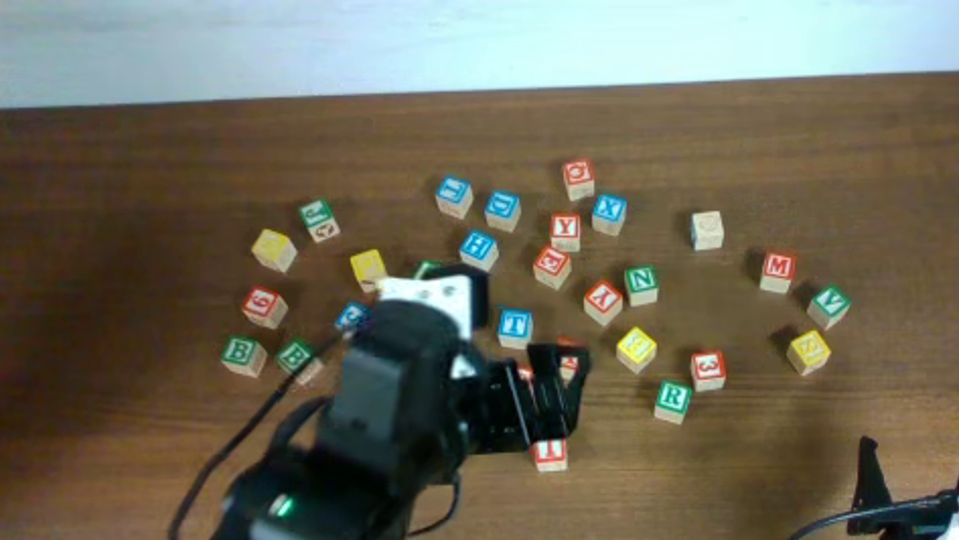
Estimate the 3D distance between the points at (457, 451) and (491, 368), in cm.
5.9
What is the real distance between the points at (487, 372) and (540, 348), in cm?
3.8
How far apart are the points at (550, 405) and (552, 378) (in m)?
0.020
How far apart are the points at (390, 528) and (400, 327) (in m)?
0.108
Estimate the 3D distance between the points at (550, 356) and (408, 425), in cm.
12.7
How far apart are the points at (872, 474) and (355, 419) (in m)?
0.424
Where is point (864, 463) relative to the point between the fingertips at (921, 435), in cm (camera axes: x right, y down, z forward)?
-5.0, 2.3, -0.8
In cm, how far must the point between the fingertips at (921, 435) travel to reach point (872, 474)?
7.3
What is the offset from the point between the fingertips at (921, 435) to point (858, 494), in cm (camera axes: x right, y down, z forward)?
-5.6, 4.8, -1.1
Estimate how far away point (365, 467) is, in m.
0.508
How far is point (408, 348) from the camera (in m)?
0.491
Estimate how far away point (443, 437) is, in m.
0.568
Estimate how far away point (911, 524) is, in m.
0.702
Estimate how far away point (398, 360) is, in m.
0.479
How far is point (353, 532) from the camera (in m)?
0.468
